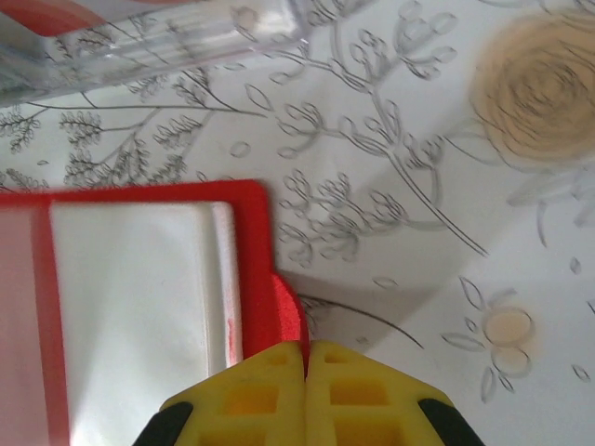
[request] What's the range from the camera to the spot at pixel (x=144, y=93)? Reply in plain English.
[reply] Close to 12.5cm.
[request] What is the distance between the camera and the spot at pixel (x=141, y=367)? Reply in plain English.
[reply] It's about 13.0cm away.
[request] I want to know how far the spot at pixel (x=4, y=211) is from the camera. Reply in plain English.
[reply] Somewhere near 14.3cm.
